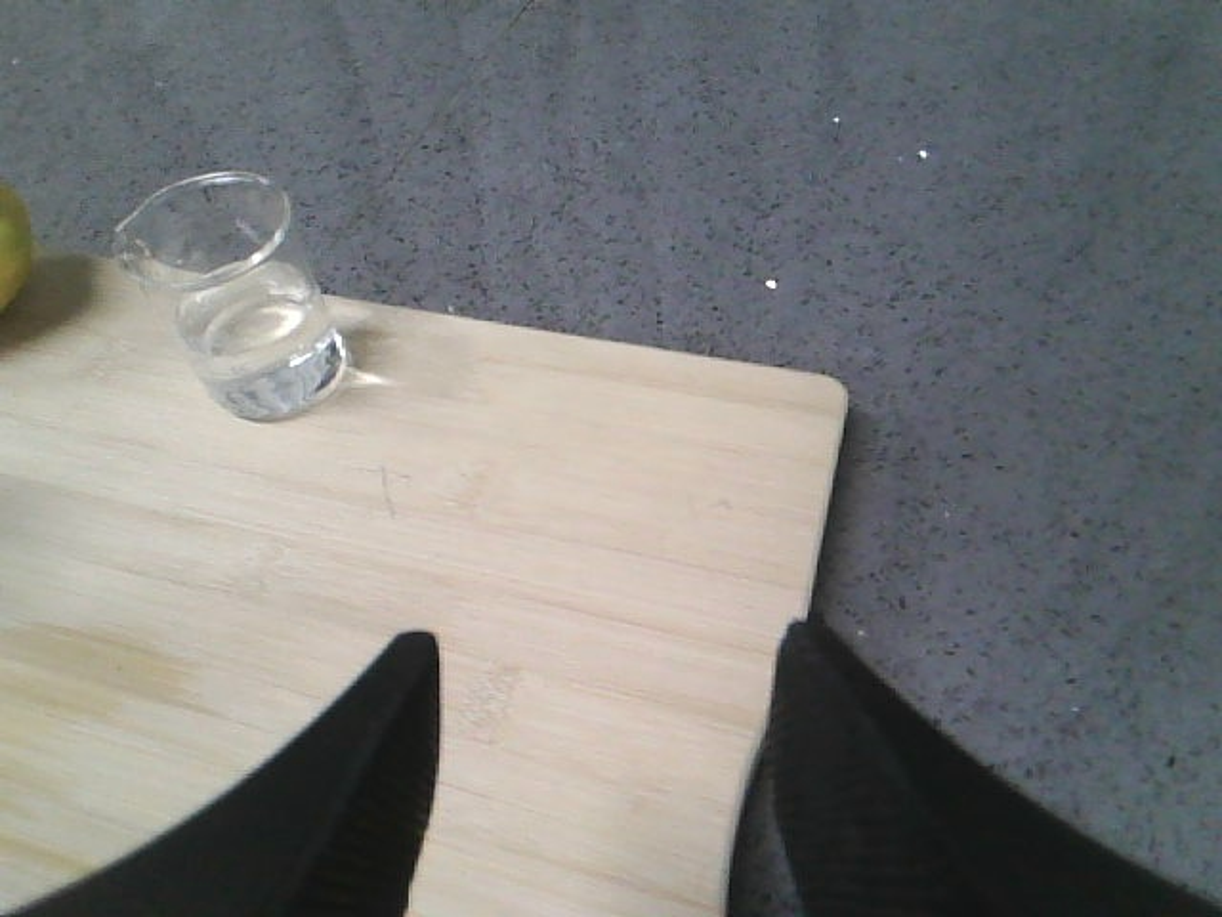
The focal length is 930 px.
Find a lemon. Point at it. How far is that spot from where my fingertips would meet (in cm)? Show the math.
Where the fingertips would meet: at (623, 692), depth ≈ 11.7 cm
Lemon: at (14, 218), depth ≈ 31.6 cm
Forward = object depth - fingertip depth = 31.6 - 11.7 = 19.9 cm
Right of the fingertips ≈ -20.3 cm
Down from the fingertips ≈ -10.5 cm
Total distance = √(forward² + right² + down²) = √(19.9² + (-20.3)² + (-10.5)²) = 30.3 cm
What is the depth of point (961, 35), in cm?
44.9
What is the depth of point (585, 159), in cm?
40.7
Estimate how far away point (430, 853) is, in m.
0.208
